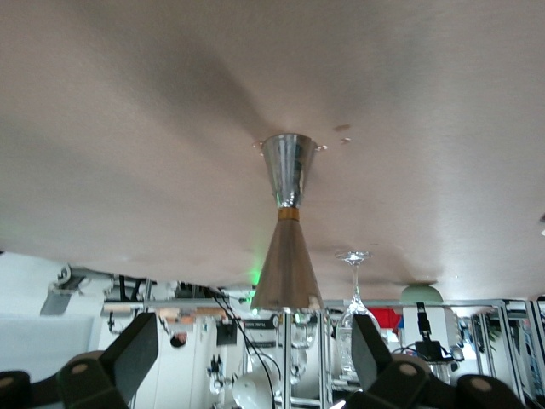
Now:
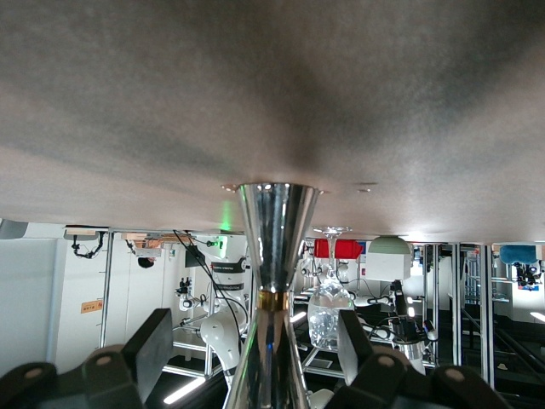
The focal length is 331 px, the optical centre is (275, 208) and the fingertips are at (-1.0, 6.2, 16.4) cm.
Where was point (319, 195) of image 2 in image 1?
[318, 151]
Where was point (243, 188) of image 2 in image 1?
[266, 144]
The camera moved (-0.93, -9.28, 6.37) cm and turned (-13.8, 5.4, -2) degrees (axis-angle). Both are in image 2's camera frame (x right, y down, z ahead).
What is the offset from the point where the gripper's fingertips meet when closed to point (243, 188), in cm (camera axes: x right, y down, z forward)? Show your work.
Same point in image 1: (266, 144)
Lens distortion: small
Corrected for the turn = (266, 144) rotated by (13.8, -5.4, 2) degrees = (236, 54)
Parallax in y = 54 - 188 = -134 px
Pixels from centre = 54 - 208 = -154 px
Depth = (focal length * move down - pixels from centre * move ahead) / parallax = (331 * (-9.28) - (-154) * 6.37) / (-134) = (-3071.68 - (-980.98)) / (-134) = -2090.7 / (-134) = 15.6 cm
Right of the camera = (x - centre x) * depth / focal length = (243 - 275) * 15.6 / 331 = -1.5 cm
Down from the camera = (y - centre y) * depth / focal length = (188 - 208) * 15.6 / 331 = -0.9 cm
Offset = (right, down, depth) - fingertips = (-1.5, -0.9, 15.6) - (-1.0, 6.2, 16.4) = (-0.5, -7.1, -0.8) cm
Between the fingers? no
